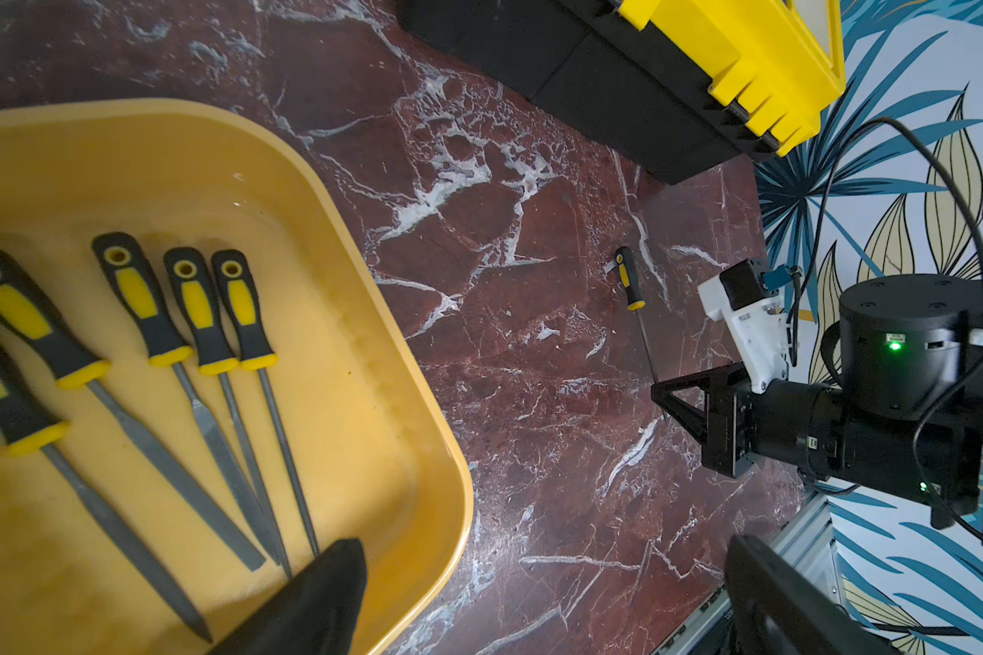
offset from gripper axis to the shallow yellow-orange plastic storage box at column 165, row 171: left: 18.3 cm / up: 7.2 cm
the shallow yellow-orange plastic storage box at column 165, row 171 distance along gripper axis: 13.5 cm
